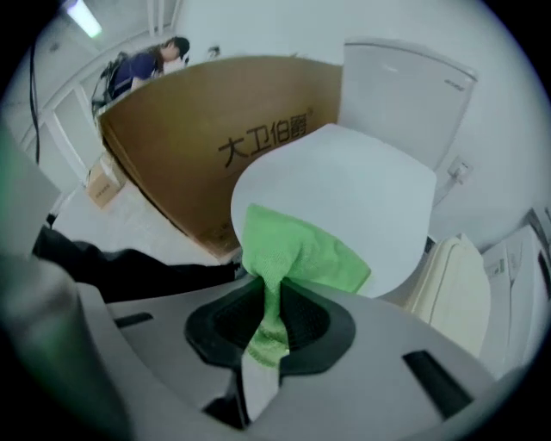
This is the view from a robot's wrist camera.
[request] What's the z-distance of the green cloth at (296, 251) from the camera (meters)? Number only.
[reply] 0.110
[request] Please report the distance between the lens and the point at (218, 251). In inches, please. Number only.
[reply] 20.9
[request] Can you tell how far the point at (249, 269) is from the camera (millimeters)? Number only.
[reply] 107
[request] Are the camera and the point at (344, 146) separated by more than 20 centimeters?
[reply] yes
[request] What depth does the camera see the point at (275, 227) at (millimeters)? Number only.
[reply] 118
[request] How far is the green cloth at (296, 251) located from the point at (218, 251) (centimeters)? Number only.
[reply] 51.4
